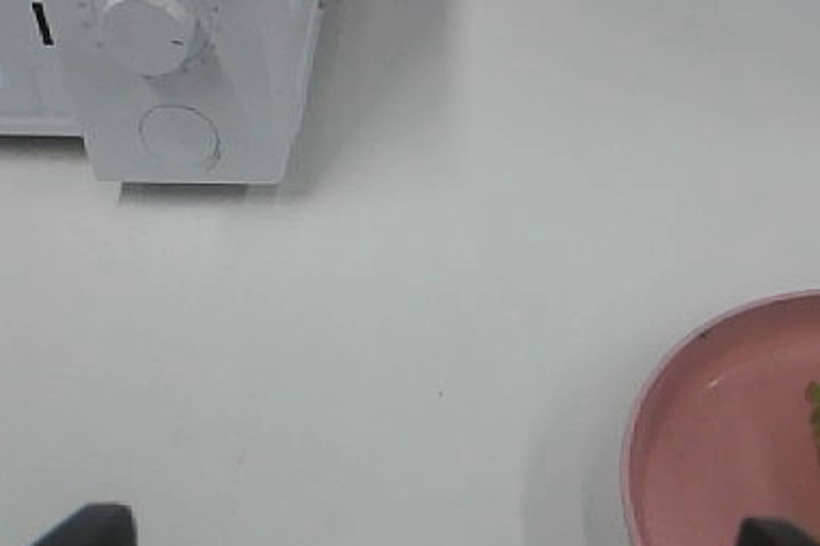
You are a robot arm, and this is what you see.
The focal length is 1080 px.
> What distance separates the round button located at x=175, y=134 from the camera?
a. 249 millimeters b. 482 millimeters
b. 482 millimeters
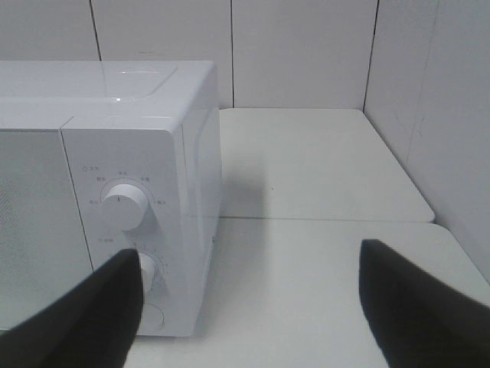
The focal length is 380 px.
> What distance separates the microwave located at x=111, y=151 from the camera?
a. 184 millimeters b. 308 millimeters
b. 308 millimeters
